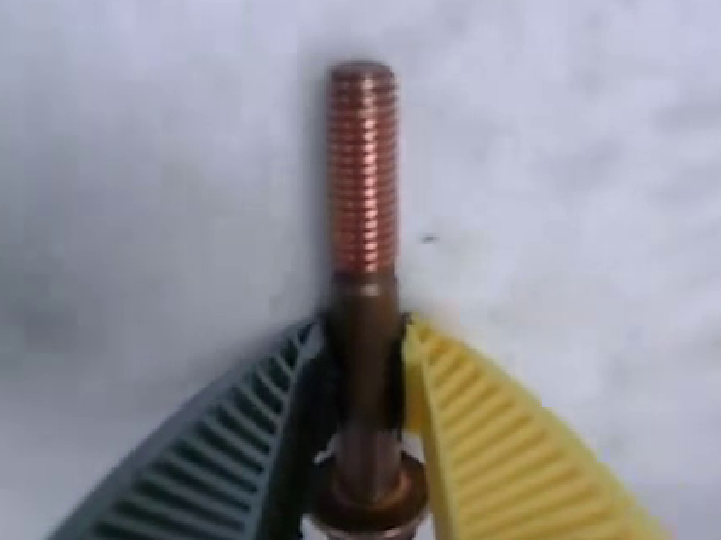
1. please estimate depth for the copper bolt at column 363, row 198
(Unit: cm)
11.0
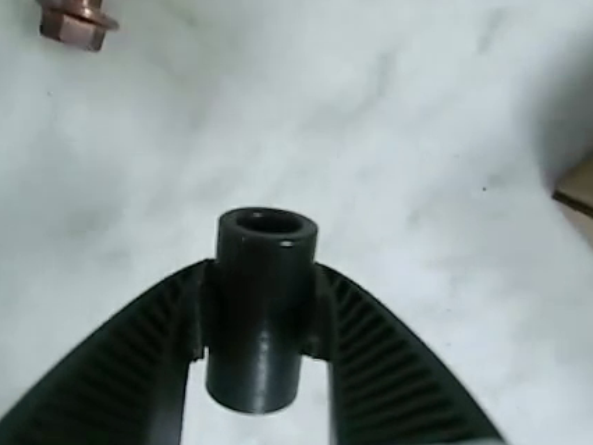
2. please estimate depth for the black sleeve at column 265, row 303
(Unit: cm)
12.4
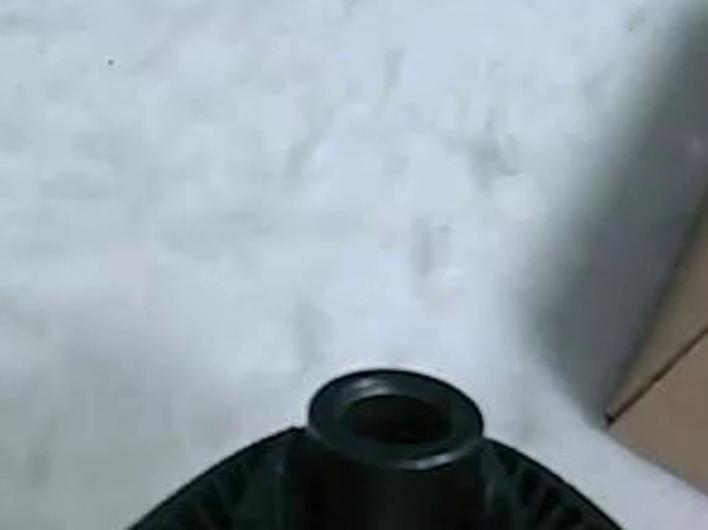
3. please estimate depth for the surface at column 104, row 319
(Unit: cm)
21.1
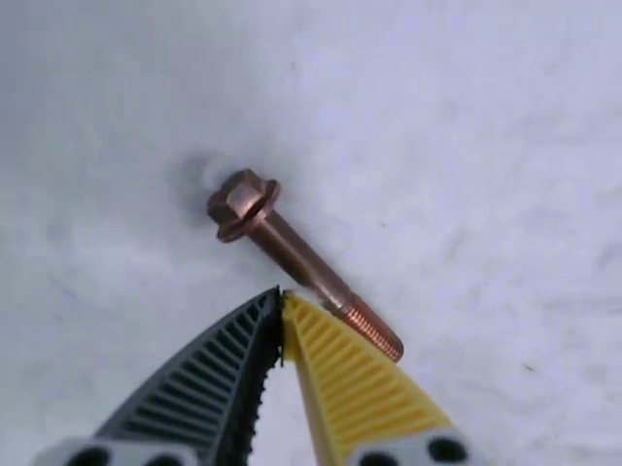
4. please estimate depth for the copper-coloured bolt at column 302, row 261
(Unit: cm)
11.4
